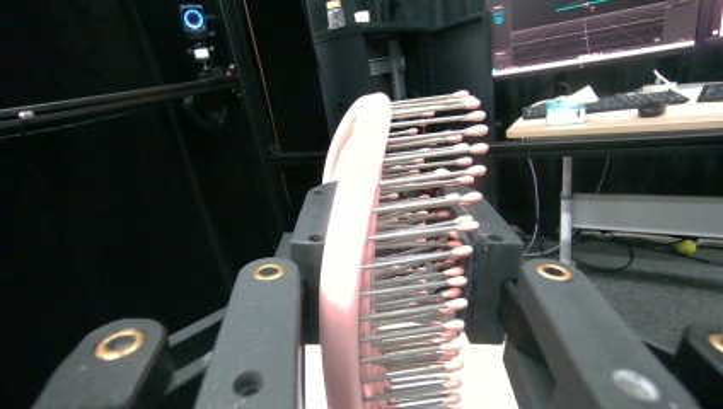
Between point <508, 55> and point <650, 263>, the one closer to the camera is point <508, 55>.
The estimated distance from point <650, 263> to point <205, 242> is one hundred eighty-seven centimetres.
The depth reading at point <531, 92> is one hundred seventy-two centimetres.
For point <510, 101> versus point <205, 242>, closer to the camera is point <205, 242>.
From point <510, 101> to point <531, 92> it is ten centimetres.
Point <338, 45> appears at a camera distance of one hundred thirty-nine centimetres.
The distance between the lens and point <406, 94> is two hundred centimetres.
